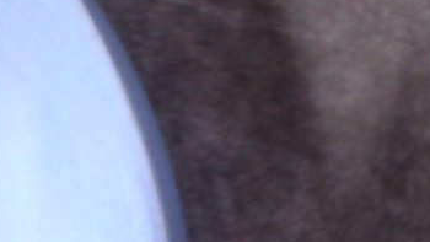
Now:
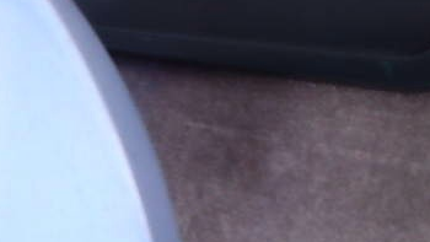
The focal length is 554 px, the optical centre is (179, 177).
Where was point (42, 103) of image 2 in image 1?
out of view
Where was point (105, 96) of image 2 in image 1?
moved
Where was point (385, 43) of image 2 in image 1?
out of view
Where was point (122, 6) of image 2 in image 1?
out of view
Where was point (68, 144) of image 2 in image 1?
out of view
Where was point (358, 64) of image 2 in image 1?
out of view
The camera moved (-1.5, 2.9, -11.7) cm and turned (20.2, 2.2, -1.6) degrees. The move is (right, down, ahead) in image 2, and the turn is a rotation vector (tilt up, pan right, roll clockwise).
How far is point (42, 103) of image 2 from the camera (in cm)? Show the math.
Same point in image 1: out of view, so can't triangulate
Depth by eye ≈ 13.5 cm
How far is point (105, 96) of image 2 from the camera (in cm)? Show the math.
Same point in image 1: it moved, so can't triangulate
Depth by eye ≈ 8.7 cm
